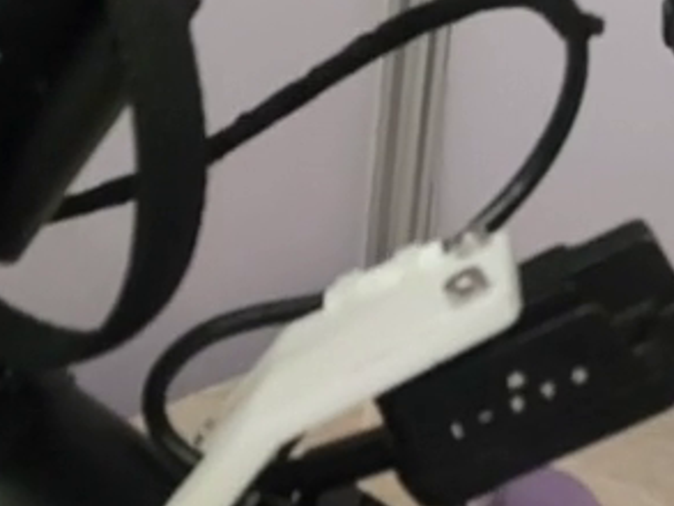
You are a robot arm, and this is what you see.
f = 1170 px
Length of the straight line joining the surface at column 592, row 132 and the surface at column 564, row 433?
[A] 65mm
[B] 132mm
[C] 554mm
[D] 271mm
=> [C]
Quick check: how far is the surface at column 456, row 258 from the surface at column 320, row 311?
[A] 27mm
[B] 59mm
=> [A]
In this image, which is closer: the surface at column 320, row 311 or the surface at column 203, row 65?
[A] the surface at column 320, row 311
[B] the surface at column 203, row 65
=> [A]
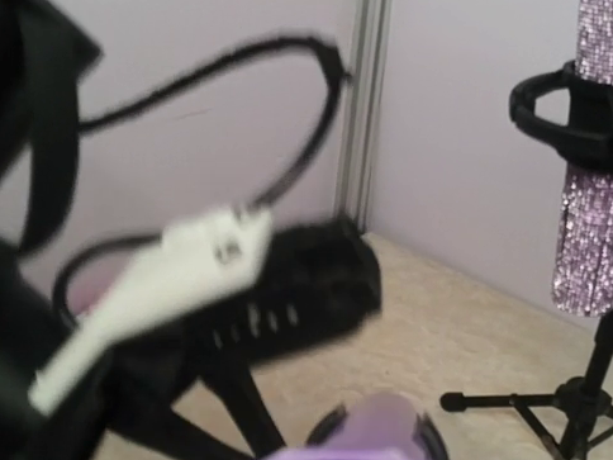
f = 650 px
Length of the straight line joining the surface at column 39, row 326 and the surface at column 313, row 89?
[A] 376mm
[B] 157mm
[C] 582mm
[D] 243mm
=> [C]
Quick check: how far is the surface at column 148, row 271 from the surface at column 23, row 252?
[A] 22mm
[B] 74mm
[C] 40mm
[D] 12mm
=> [C]
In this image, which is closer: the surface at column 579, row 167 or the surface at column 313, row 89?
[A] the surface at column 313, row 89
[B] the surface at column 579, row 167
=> [B]
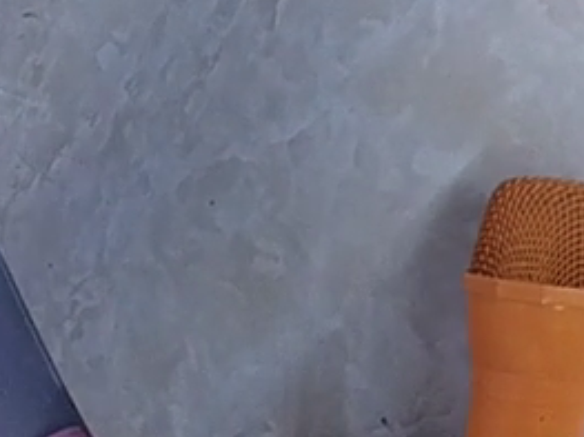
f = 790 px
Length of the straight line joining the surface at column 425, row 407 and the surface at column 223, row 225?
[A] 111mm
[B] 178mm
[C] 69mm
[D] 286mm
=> [A]
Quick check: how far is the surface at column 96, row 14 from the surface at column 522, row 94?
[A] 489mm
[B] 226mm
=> [B]
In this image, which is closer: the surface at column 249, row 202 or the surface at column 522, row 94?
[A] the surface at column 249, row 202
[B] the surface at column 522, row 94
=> [B]
